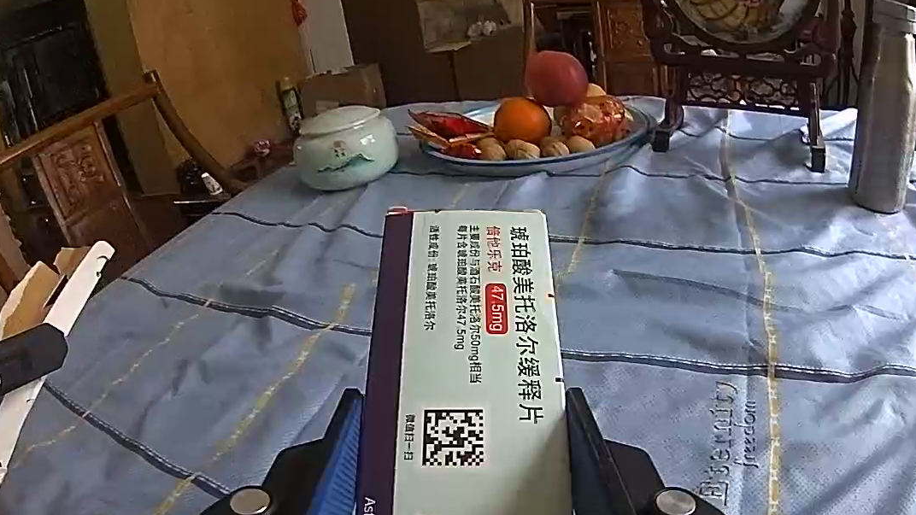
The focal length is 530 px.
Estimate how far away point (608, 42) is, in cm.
124.1
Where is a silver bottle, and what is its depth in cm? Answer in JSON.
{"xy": [891, 91], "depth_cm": 36.3}
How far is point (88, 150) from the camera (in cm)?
84.6
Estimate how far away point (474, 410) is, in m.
0.110
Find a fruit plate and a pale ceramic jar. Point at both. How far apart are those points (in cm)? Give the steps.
Fruit plate: at (493, 168), depth ≈ 59.4 cm
Pale ceramic jar: at (345, 145), depth ≈ 61.2 cm
Offset across the image ≈ 18.0 cm
Depth offset = 61.2 − 59.4 = 1.8 cm
Total distance = √(offset across the image² + depth offset²) = √(18.0² + 1.8²) = 18.1 cm
